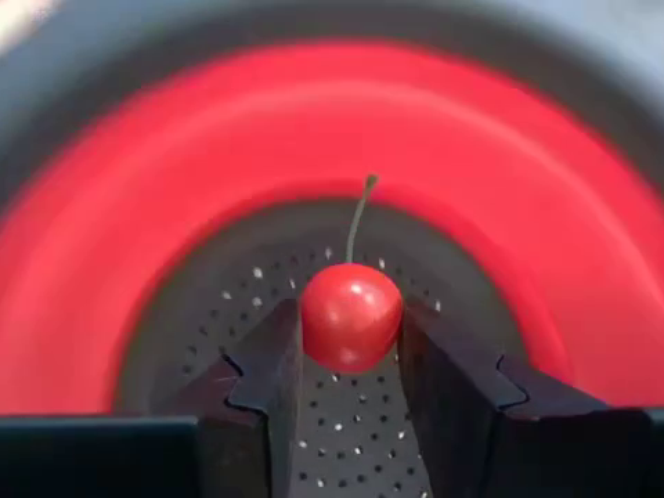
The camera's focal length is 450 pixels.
The distance from the camera to point (441, 339) is 8 cm.
Of point (461, 417) and point (204, 454), the one with the larger depth is point (461, 417).
Point (439, 419) sits 8 cm from the camera.
Of the pair point (269, 469) and point (154, 465), the one farther out is point (269, 469).
The distance between the lens and point (441, 477) is 8 cm.
Taking depth into account, point (269, 469) and point (441, 339) are 4 cm apart.
